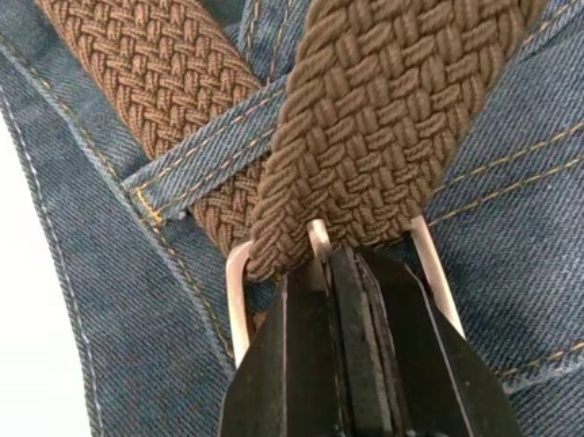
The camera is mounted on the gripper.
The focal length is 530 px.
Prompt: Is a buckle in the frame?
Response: yes

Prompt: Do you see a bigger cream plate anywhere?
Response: no

